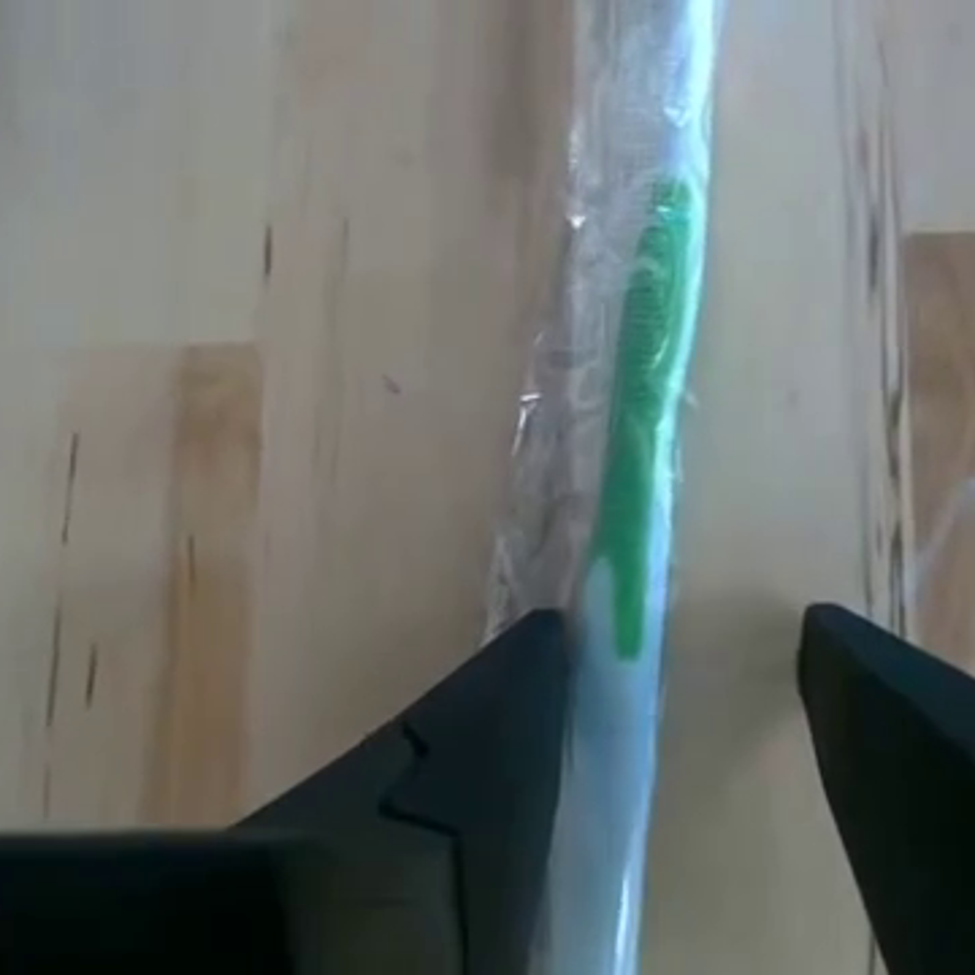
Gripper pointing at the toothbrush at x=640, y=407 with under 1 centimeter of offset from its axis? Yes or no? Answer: no
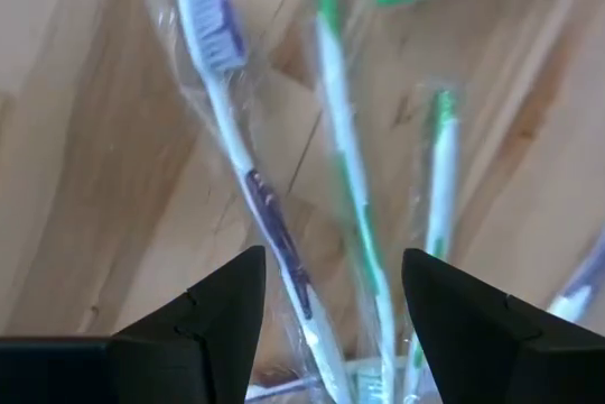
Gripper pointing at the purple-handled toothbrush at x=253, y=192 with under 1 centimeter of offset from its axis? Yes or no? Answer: no
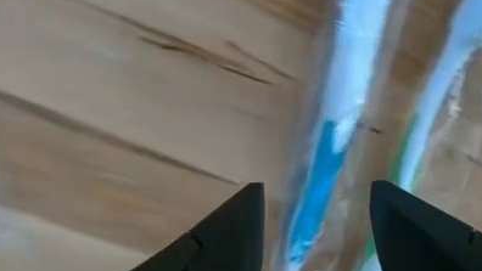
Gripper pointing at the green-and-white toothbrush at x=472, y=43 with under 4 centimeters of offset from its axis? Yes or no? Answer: no
